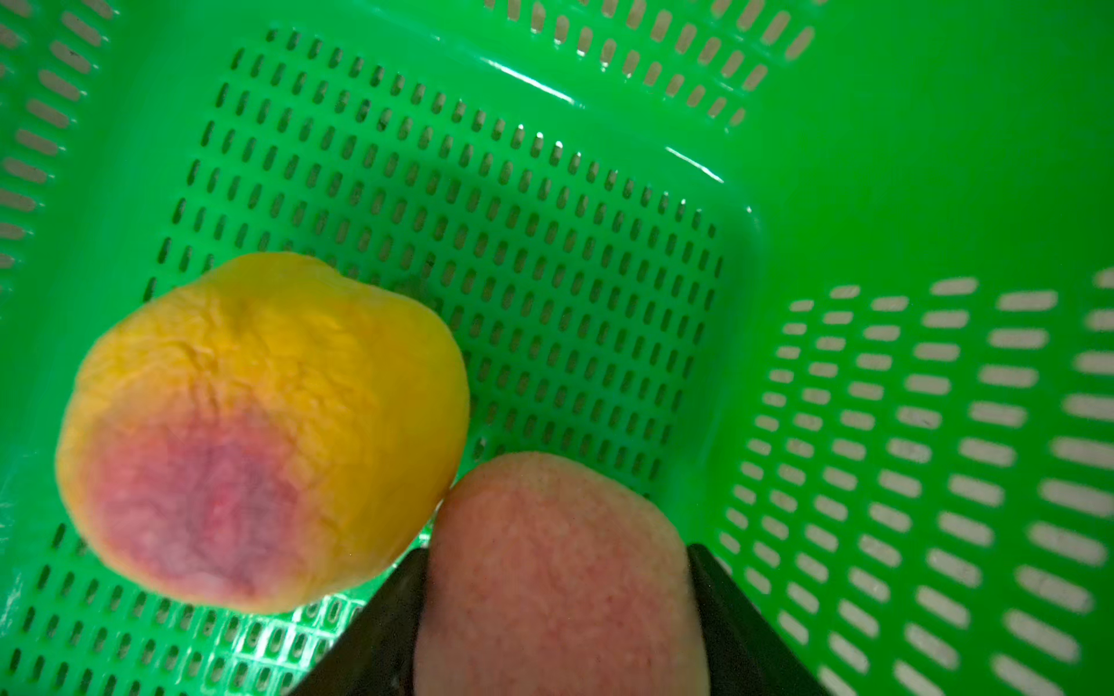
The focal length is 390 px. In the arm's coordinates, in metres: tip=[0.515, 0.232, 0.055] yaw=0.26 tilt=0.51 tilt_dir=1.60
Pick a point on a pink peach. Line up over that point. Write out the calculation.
Pink peach: pixel (561, 573)
Spot straight below the gripper: (557, 569)
Offset right in the picture ≈ -0.003 m
Offset up in the picture ≈ 0.014 m
Picture right, in the arm's axes = (cos(yaw), sin(yaw)) = (cos(0.26), sin(0.26)) = (0.966, 0.257)
Picture up, in the arm's axes = (-sin(yaw), cos(yaw)) = (-0.257, 0.966)
Move = offset right · picture right + offset up · picture up = -0.003 · (0.966, 0.257) + 0.014 · (-0.257, 0.966) = (-0.006, 0.013) m
Goal = tip + move = (0.515, 0.232) + (-0.006, 0.013) = (0.509, 0.245) m
Length of the move = √((-0.006)² + 0.013²) = 0.014 m
Lined up already (within 0.02 m)? 0.014 < 0.02, so yes
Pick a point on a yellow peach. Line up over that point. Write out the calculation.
Yellow peach: pixel (259, 423)
Spot straight below the gripper: (557, 569)
Offset right in the picture ≈ -0.051 m
Offset up in the picture ≈ 0.038 m
Picture right, in the arm's axes = (cos(yaw), sin(yaw)) = (cos(0.26), sin(0.26)) = (0.966, 0.257)
Picture up, in the arm's axes = (-sin(yaw), cos(yaw)) = (-0.257, 0.966)
Move = offset right · picture right + offset up · picture up = -0.051 · (0.966, 0.257) + 0.038 · (-0.257, 0.966) = (-0.059, 0.024) m
Goal = tip + move = (0.515, 0.232) + (-0.059, 0.024) = (0.456, 0.256) m
Length of the move = √((-0.059)² + 0.024²) = 0.064 m
Lined up already (within 0.02 m)? 0.064 ≥ 0.02, so no
